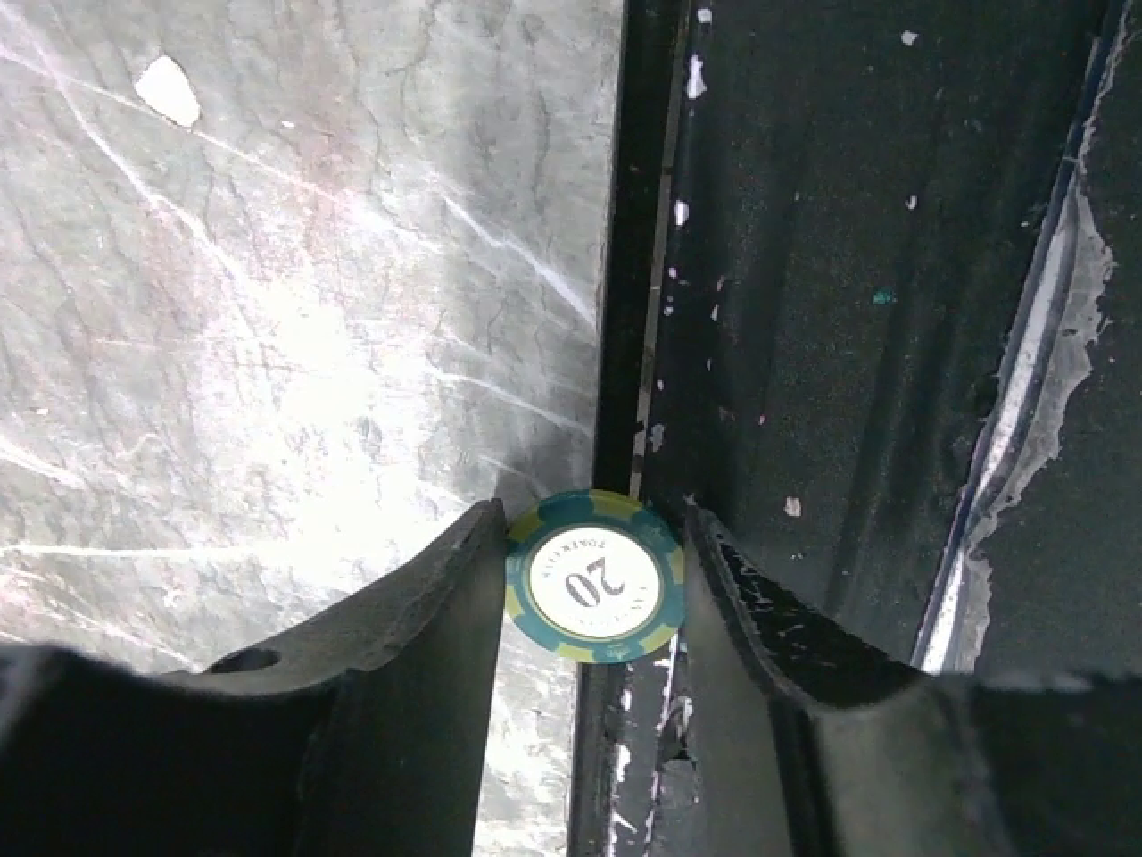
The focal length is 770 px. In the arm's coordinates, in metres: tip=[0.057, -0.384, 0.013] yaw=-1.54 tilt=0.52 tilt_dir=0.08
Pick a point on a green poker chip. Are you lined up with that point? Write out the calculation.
Green poker chip: pixel (596, 554)
Going straight down, the gripper lands at: (598, 523)
Offset right in the image ≈ 0.001 m
Offset up in the image ≈ -0.003 m
Image right, in the arm's axes = (cos(yaw), sin(yaw)) = (cos(-1.54), sin(-1.54)) = (0.031, -1.000)
Image up, in the arm's axes = (-sin(yaw), cos(yaw)) = (1.000, 0.031)
Move = offset right × image right + offset up × image up = 0.001 × (0.031, -1.000) + (-0.003) × (1.000, 0.031) = (-0.003, -0.001) m
Target = tip + move = (0.057, -0.384) + (-0.003, -0.001) = (0.054, -0.385) m
Length of the move = √((-0.003)² + (-0.001)²) = 0.003 m
Lined up (within 0.02 m)? 0.003 < 0.02, so yes
